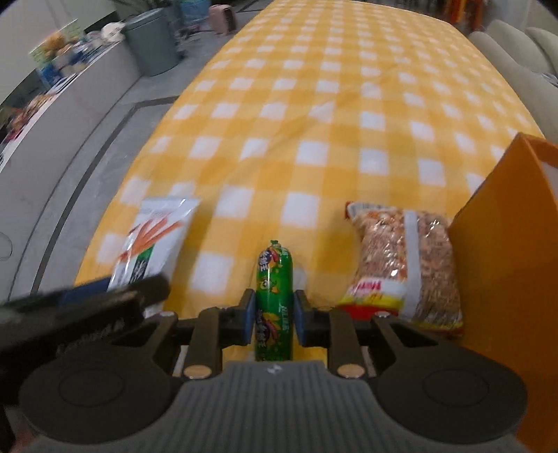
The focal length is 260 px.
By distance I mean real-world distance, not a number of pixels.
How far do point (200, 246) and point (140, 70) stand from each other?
5.347ft

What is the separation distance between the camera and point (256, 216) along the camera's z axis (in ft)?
0.64

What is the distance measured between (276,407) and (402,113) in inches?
11.56

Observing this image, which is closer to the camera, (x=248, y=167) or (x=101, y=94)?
(x=248, y=167)

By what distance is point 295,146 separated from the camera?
0.742 ft

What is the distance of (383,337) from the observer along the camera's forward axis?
7.2 cm

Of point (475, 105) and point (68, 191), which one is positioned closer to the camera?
point (475, 105)

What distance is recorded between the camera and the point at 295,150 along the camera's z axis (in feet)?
0.73

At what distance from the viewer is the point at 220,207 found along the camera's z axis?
203 mm

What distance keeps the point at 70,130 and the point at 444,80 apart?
140.0 cm

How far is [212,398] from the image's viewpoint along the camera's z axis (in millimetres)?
46

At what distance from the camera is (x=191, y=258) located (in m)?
0.18

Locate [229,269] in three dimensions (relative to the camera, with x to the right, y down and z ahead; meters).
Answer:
(-0.032, 0.025, 0.178)

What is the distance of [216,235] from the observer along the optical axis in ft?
0.63

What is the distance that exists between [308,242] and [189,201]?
0.312ft

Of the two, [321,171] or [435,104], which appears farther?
[435,104]

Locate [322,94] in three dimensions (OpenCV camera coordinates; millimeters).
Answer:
(53, -159, 263)

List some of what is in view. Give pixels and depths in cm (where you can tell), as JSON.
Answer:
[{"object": "orange box", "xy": [506, 261]}, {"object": "green sausage stick", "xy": [274, 303], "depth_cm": 12.7}]
